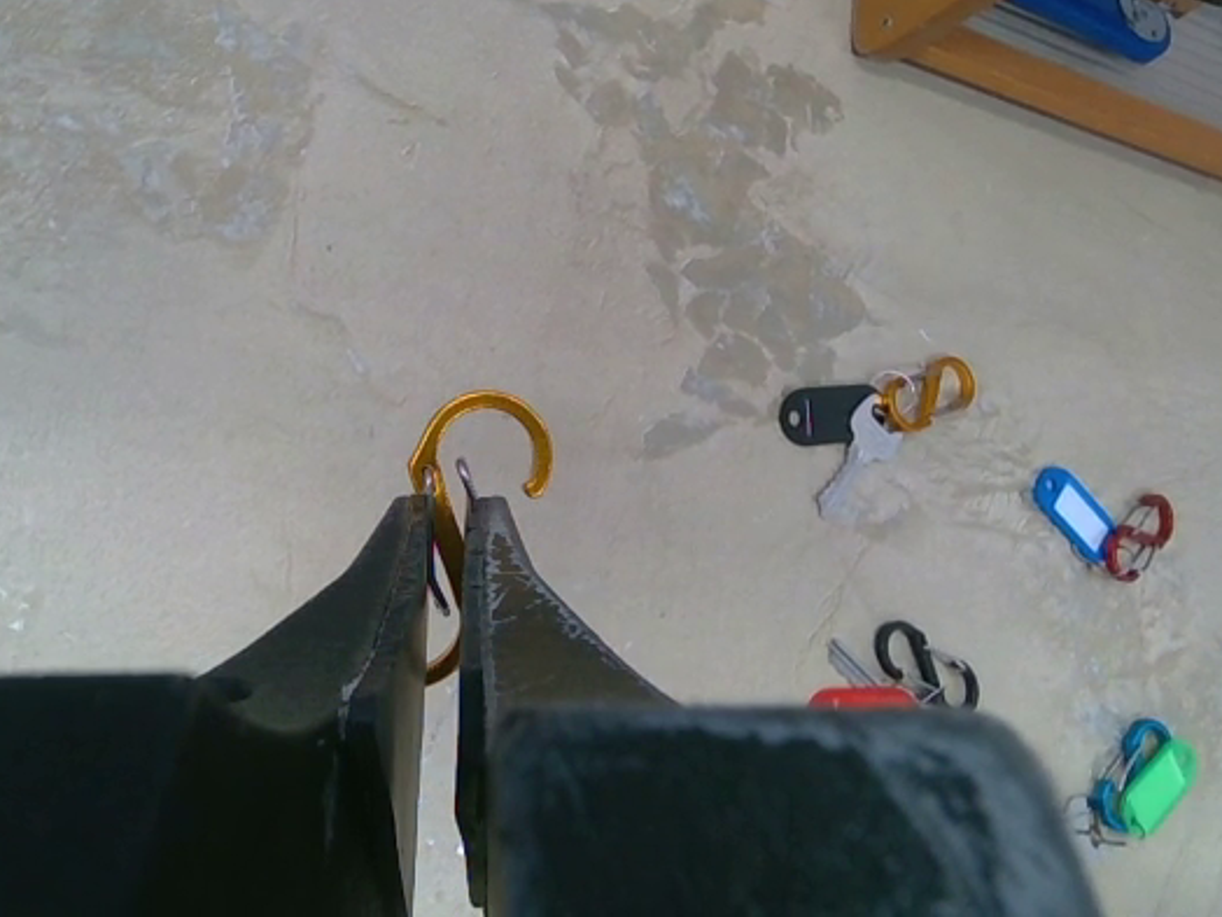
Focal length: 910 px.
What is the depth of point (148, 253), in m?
0.28
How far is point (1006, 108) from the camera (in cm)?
40.4
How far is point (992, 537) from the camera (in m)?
0.37
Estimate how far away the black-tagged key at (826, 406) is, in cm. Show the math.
Physical size ≈ 2.2 cm
Edges: (826, 386), (826, 444)
Size in the image = 444 − 386 = 58 px
Depth = focal length × physical size ÷ size in the image = 910 × 2.2 ÷ 58 = 34.5 cm
